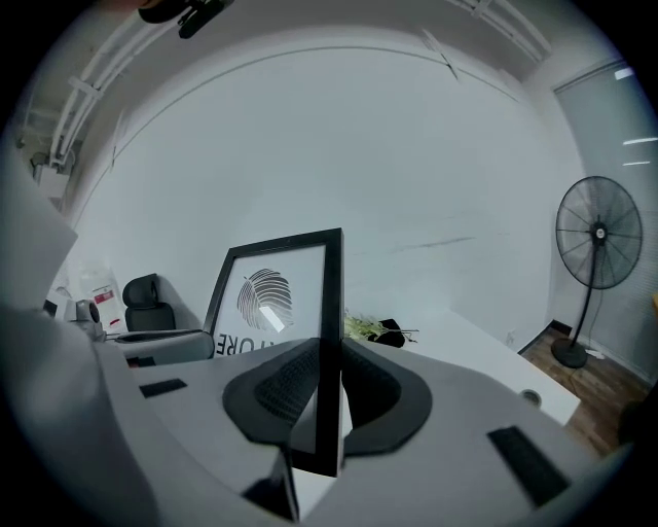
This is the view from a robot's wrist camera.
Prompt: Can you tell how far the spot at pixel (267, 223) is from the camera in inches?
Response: 21.4 inches.

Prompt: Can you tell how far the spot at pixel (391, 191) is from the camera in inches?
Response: 20.8 inches.

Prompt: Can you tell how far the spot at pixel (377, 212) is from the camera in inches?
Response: 21.3 inches.

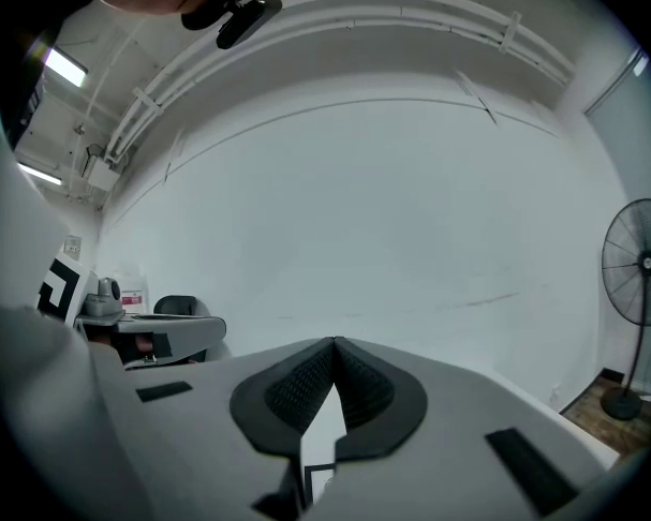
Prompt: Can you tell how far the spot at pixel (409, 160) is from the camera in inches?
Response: 23.4 inches.

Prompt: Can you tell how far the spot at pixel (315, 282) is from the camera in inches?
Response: 24.7 inches.

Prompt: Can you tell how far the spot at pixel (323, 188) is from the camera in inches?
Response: 26.2 inches.

